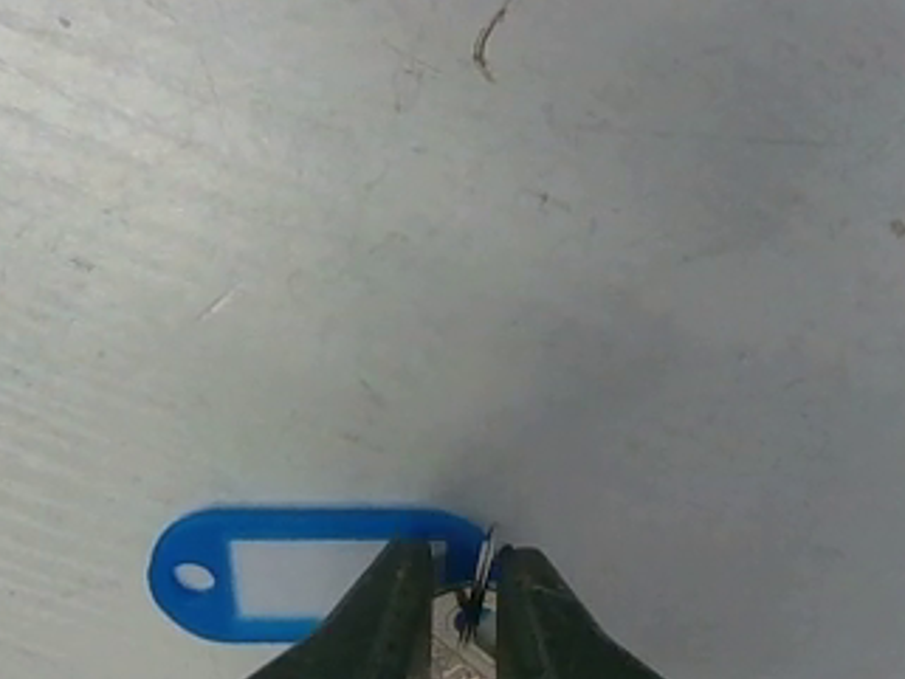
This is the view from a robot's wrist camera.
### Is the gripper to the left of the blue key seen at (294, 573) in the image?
No.

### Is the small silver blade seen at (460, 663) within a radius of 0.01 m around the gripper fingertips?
No.

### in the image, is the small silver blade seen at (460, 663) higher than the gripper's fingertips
No.

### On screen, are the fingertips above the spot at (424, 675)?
Yes.

